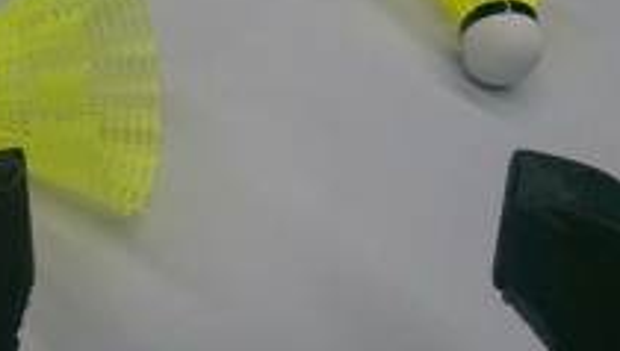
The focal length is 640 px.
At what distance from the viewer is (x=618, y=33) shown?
0.299 metres

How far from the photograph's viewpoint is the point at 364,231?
18.2 centimetres

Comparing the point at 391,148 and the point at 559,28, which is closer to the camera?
the point at 391,148

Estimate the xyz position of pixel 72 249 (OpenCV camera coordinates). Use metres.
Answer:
(-0.059, 0.018, 0.152)

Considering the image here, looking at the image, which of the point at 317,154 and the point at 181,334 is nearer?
the point at 181,334

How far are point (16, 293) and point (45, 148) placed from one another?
0.072 meters

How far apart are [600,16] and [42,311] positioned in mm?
272

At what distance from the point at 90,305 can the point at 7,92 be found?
0.175 ft

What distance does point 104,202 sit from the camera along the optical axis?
14.8 cm

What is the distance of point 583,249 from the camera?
0.272 ft

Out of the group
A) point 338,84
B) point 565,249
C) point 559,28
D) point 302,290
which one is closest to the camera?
point 565,249

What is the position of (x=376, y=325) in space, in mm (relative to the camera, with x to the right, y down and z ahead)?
(15, 37, 163)

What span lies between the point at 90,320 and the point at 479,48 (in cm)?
16.2

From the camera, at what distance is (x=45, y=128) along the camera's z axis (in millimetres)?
143

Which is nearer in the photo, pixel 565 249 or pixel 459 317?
pixel 565 249

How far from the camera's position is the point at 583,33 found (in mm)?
291

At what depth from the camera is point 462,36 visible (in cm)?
24.1

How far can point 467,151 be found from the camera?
0.217 meters

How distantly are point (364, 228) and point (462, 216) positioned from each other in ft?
0.105

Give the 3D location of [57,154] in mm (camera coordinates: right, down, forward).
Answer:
(-60, -5, 145)

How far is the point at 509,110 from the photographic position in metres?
0.238

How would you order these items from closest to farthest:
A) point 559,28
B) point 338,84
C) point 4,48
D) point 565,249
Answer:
point 565,249 → point 4,48 → point 338,84 → point 559,28

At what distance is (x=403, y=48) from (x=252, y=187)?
0.324 ft
